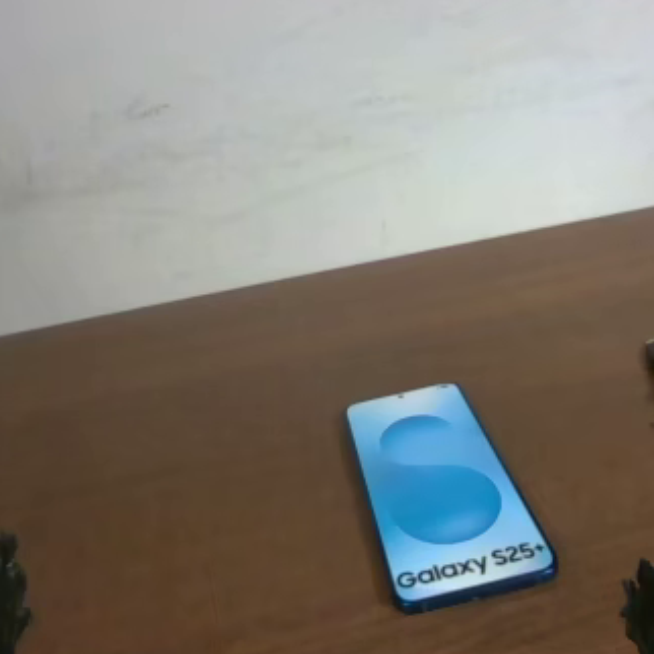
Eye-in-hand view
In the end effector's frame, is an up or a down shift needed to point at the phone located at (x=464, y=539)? Move the gripper down.
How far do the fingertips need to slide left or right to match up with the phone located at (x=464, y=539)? I'd say 5.9 centimetres to the right.
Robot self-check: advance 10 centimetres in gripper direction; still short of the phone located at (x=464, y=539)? yep
